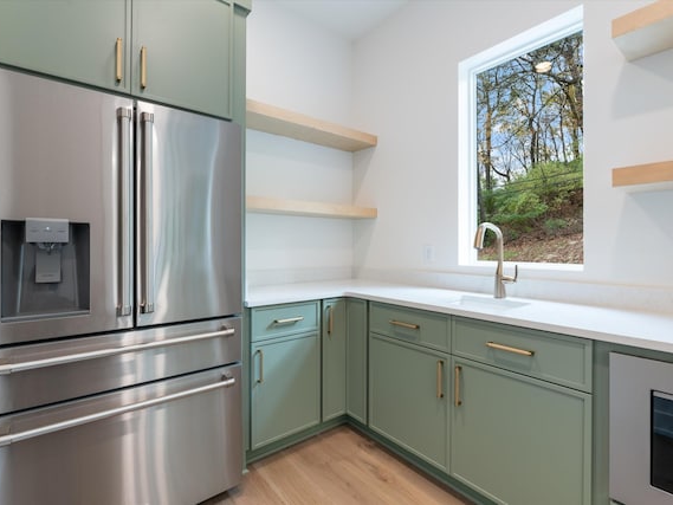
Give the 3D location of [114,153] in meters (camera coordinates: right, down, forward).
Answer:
(-0.83, -0.37, 1.28)

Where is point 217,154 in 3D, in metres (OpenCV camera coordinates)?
(-0.53, -0.44, 1.54)

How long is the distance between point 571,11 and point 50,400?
9.43 feet

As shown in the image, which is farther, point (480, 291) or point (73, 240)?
point (480, 291)

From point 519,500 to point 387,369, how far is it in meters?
0.79

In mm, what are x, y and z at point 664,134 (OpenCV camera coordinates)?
(1406, -509, 1567)

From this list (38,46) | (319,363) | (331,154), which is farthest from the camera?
(331,154)

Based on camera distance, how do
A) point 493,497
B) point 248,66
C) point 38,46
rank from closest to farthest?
point 38,46 → point 493,497 → point 248,66

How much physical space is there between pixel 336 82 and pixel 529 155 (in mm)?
1672

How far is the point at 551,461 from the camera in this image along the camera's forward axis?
134 cm

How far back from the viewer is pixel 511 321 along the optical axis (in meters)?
1.42

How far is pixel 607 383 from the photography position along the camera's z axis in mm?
1206

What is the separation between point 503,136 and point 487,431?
1.75 m

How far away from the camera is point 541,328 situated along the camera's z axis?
4.40ft

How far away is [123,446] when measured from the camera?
1.32 metres

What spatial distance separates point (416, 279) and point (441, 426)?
3.46 ft

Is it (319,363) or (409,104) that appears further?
(409,104)

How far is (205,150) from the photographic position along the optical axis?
59.0 inches

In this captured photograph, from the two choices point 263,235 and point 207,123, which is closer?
point 207,123

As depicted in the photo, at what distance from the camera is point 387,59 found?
2783 mm

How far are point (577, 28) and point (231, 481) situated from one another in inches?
113

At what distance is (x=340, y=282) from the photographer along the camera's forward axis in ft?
9.23

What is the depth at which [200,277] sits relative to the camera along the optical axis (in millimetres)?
1502
